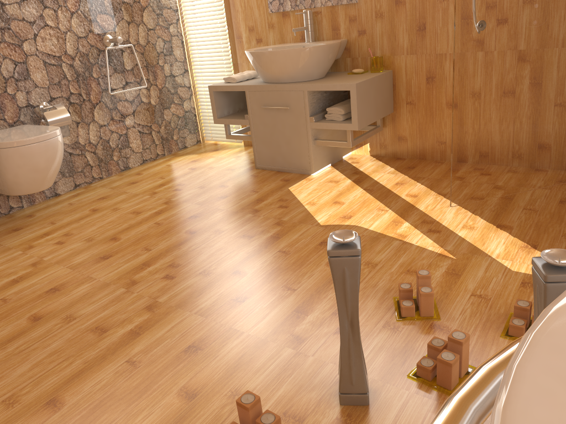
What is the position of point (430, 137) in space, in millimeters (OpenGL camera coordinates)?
(936, 471, -3103)

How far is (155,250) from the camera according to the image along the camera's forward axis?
2320 millimetres

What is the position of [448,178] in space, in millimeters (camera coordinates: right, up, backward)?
(947, 191, -2805)

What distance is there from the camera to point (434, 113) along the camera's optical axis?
9.95 feet

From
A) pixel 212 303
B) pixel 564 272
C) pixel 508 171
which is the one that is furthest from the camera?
pixel 508 171

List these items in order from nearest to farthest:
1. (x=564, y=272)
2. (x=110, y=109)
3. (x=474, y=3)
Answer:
(x=564, y=272) < (x=474, y=3) < (x=110, y=109)

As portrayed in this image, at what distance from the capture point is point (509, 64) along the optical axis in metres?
2.18

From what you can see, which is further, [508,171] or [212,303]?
[508,171]

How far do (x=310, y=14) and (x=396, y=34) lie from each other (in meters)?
0.59

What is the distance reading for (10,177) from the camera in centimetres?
266

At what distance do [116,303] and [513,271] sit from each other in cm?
151

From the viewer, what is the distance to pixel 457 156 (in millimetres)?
2274

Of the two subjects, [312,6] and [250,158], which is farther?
[250,158]

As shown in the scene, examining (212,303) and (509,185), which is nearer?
(212,303)

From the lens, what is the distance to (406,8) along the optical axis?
114 inches

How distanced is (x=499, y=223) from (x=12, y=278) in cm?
221

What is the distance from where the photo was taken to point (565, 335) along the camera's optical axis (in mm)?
419

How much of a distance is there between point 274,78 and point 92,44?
1300mm

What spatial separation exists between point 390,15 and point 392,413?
2.45 meters

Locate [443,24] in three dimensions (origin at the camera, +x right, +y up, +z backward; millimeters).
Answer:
(919, 1081, -2815)

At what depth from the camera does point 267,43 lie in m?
3.56

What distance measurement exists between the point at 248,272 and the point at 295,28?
1.82 meters

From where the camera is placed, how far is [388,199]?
8.55ft
